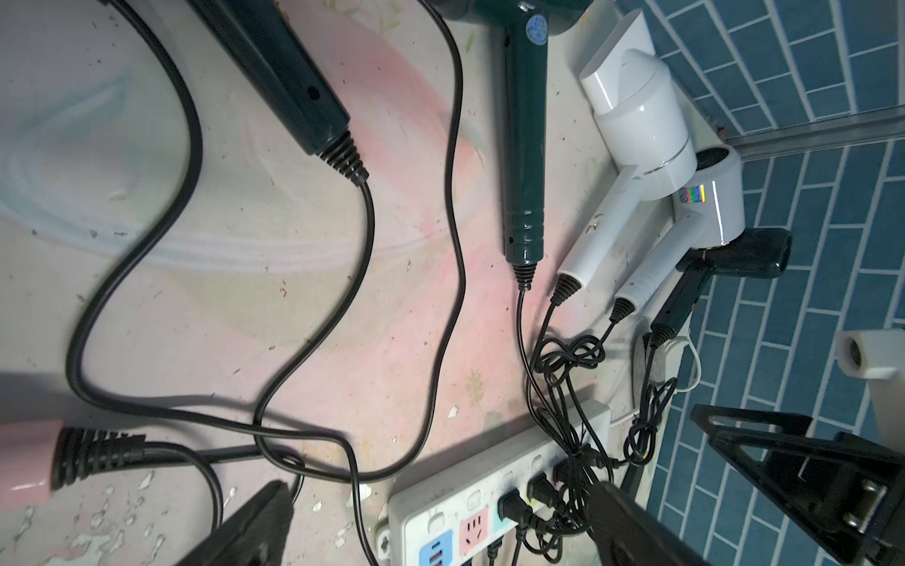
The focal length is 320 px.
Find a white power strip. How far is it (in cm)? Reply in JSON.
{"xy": [444, 520], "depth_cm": 26.2}
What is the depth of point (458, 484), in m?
0.276
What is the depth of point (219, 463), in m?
0.188
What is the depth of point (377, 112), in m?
0.209
